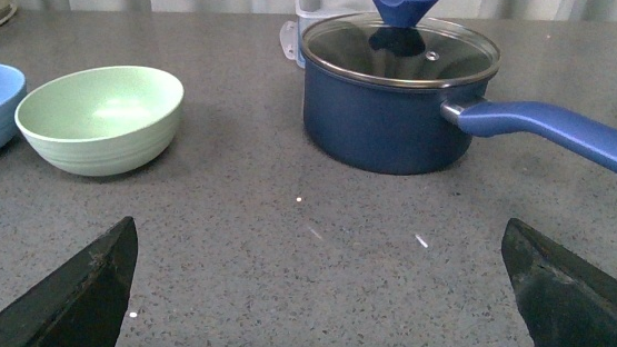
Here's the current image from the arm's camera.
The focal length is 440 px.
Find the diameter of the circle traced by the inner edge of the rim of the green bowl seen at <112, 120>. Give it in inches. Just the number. 5.0
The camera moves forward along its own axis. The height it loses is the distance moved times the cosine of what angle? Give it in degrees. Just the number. 54
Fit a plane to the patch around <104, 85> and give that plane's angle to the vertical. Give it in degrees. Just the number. 13
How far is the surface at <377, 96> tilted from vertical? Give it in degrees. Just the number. 4
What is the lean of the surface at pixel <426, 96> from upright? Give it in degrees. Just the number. 4
